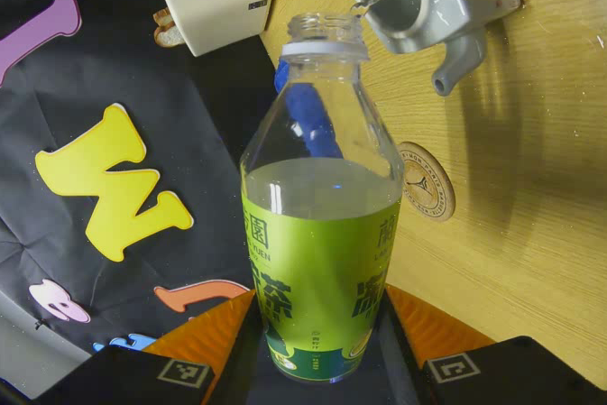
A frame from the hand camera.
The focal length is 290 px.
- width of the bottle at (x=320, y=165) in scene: 5.1 cm
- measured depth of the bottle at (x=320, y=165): 8.4 cm
